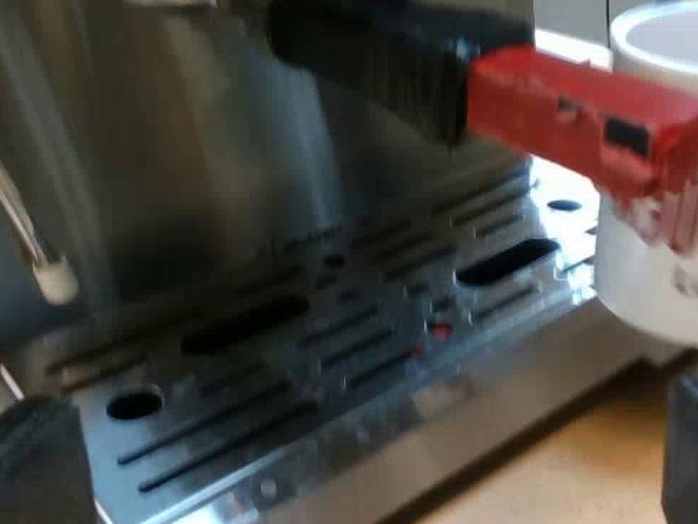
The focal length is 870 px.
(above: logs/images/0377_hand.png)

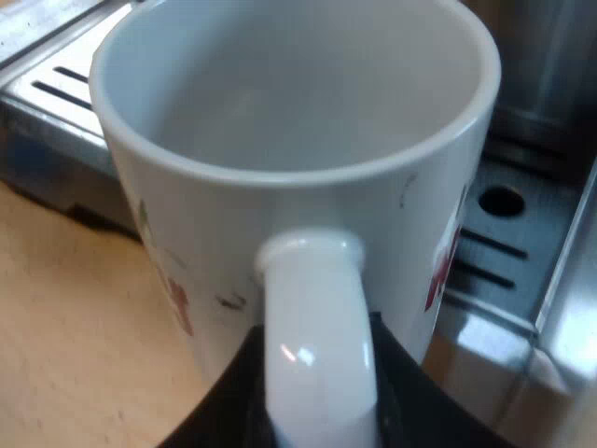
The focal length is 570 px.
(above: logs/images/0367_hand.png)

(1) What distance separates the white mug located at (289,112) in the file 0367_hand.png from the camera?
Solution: Approx. 17.6 centimeters.
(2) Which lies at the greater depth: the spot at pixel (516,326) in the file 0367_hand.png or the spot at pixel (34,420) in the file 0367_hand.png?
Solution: The spot at pixel (34,420) in the file 0367_hand.png.
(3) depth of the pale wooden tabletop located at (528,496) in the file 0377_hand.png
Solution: Approx. 32.9 centimeters.
